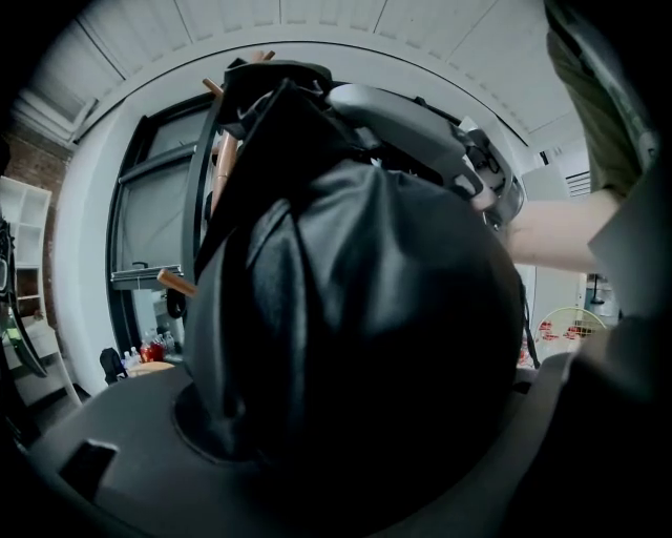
Query: Camera distance of the spot at pixel (211,188)?
Result: 0.741 meters
Query: Q: distance between the spot at pixel (197,240) and the spot at pixel (204,215)?
Result: 0.138 meters
Query: Say the depth of the spot at pixel (192,220).
Result: 0.643 meters
Query: Can you tell how far the spot at pixel (204,215) is from the camera?
Result: 0.699 meters
